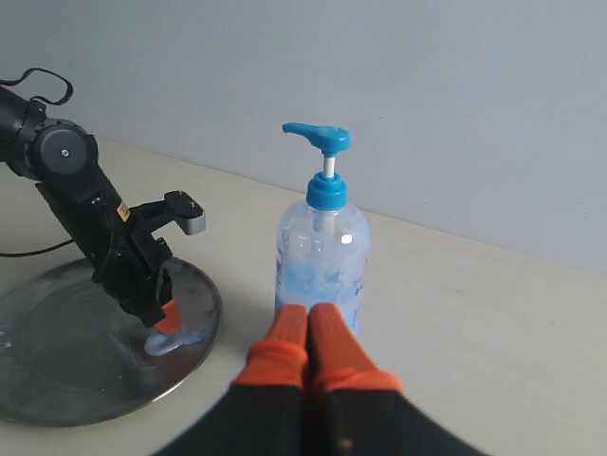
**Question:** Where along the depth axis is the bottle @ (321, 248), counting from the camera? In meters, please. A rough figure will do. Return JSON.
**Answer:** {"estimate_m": 0.41}

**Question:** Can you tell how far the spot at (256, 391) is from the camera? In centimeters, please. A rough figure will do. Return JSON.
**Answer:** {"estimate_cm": 8}

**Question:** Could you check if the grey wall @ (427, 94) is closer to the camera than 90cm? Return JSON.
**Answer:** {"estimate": true}

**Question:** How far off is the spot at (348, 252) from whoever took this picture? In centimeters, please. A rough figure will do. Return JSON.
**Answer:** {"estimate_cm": 41}

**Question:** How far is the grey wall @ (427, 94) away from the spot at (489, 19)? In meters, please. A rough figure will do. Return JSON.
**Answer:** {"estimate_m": 0.12}

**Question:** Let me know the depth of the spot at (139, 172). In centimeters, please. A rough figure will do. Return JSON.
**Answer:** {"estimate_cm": 88}

